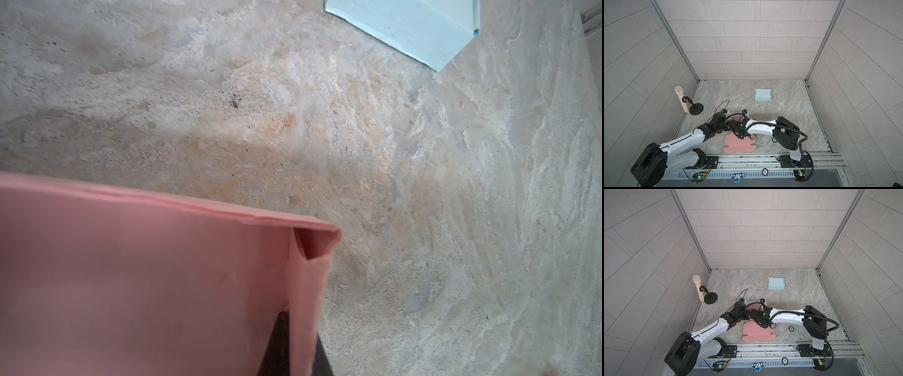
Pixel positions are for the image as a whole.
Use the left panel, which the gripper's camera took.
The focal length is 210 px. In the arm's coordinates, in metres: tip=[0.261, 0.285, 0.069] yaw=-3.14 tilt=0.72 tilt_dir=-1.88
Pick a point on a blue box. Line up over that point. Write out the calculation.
Blue box: pixel (406, 29)
Spot straight below the gripper: (265, 297)
Offset right in the picture ≈ 0.134 m
Offset up in the picture ≈ 0.233 m
Picture right, in the arm's axes = (cos(yaw), sin(yaw)) = (cos(-3.14), sin(-3.14)) = (-1.000, -0.002)
Picture up, in the arm's axes = (-sin(yaw), cos(yaw)) = (0.002, -1.000)
Move = offset right × picture right + offset up × picture up = 0.134 × (-1.000, -0.002) + 0.233 × (0.002, -1.000) = (-0.134, -0.233) m
Goal = tip + move = (0.261, 0.285) + (-0.134, -0.233) = (0.127, 0.052) m
Distance to move = √((-0.134)² + (-0.233)²) = 0.269 m
Lined up before the move (within 0.02 m)? 0.269 ≥ 0.02, so no
